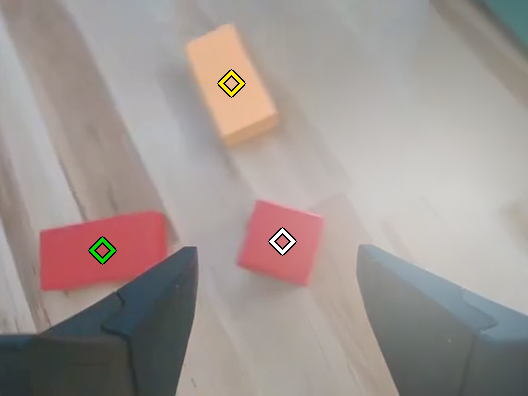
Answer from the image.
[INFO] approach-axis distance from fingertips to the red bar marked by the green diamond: 6 centimeters.
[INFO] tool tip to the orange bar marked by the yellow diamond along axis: 10 centimeters.
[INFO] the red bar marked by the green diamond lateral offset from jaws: Left 8 centimeters.
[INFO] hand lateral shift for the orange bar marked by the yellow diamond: Left 2 centimeters.
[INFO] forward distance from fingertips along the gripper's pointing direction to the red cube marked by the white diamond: 4 centimeters.
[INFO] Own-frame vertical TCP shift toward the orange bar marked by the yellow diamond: Up.
